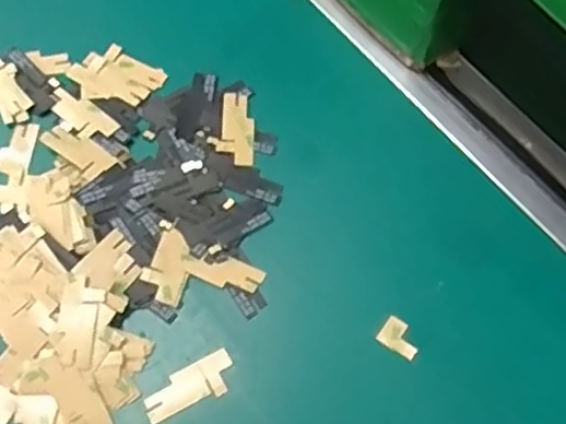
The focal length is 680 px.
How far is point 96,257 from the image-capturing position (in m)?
0.306

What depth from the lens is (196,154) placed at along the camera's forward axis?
33.5 cm

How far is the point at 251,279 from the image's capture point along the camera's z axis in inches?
12.26

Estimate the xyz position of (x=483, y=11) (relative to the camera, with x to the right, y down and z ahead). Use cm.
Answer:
(15.3, -15.3, 52.5)

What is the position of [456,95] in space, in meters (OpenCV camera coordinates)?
(0.090, -0.060, 0.355)

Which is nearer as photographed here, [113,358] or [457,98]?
[113,358]

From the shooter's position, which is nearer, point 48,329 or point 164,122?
point 48,329

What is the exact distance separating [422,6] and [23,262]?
0.211m

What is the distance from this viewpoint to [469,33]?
536mm

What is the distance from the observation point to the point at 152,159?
1.104ft

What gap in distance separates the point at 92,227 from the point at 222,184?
6.3 centimetres

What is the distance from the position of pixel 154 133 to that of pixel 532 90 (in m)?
0.348

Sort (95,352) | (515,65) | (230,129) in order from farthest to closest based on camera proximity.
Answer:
(515,65) > (230,129) > (95,352)

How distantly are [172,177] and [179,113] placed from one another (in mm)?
35

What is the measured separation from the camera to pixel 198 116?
1.120 ft

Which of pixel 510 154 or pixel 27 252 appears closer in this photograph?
pixel 27 252

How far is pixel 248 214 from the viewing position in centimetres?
32.1

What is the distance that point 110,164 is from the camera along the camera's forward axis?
330mm

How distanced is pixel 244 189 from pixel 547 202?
148mm

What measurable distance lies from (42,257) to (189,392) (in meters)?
0.089

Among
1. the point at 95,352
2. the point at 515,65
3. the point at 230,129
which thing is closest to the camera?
the point at 95,352

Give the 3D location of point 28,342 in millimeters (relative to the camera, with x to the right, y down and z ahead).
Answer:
(-108, 56, 292)

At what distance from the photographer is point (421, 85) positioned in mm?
357
